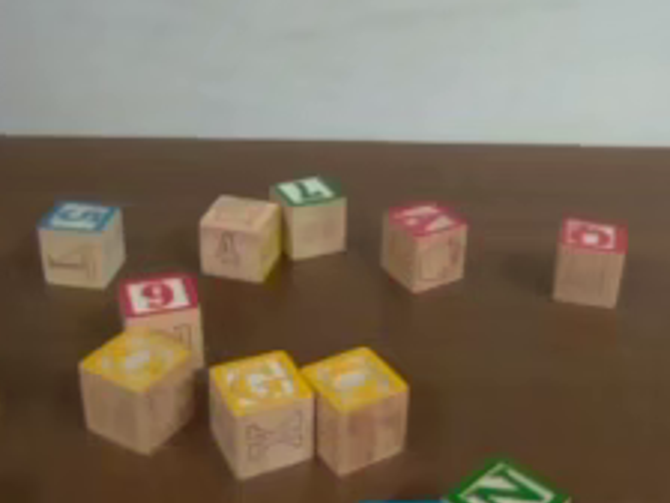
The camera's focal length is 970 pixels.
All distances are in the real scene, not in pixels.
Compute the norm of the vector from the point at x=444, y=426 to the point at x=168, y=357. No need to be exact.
Just about 0.11 meters.
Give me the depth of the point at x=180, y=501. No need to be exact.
About 0.34 meters.
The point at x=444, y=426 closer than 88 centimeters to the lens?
Yes
